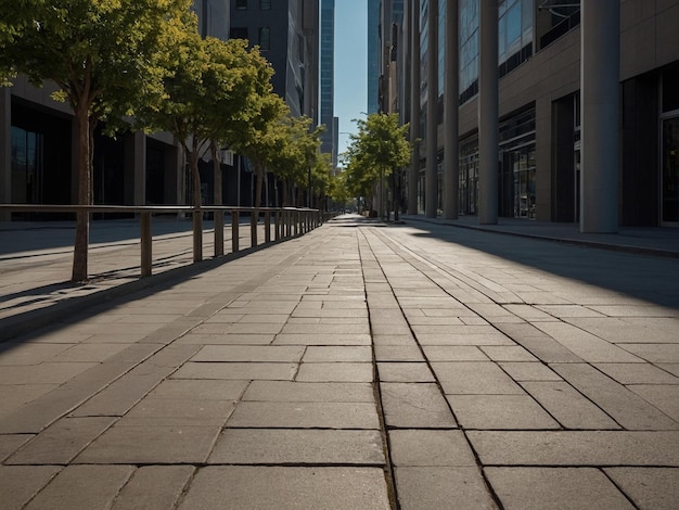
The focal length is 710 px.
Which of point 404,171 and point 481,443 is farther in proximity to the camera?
point 404,171

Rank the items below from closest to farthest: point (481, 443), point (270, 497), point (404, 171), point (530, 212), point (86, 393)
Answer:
point (270, 497), point (481, 443), point (86, 393), point (530, 212), point (404, 171)

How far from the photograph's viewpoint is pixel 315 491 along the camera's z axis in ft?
8.67

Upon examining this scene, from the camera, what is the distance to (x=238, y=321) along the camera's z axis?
259 inches

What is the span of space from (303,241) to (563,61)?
17.9 metres

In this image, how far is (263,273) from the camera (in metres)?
11.3

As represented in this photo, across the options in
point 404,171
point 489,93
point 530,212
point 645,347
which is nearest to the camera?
point 645,347

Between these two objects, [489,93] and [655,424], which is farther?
[489,93]

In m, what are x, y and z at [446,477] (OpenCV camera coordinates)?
(0.41, 0.86, 2.74)

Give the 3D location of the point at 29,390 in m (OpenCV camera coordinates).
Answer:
(-1.82, 0.79, 4.16)

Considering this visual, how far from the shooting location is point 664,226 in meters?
27.6

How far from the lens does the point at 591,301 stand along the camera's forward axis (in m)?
8.01

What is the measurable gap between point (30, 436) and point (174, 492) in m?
1.06

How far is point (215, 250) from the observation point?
45.0ft

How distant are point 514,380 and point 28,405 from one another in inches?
110

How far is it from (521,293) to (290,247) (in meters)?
10.6

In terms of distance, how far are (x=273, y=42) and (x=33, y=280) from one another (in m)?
72.1

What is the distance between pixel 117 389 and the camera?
4125 mm

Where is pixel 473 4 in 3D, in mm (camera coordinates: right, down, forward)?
(9757, -18211, 51656)

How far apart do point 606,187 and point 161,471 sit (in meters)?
20.8

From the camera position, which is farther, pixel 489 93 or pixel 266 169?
pixel 266 169

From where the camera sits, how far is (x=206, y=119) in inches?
937

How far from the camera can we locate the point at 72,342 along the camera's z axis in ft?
18.6
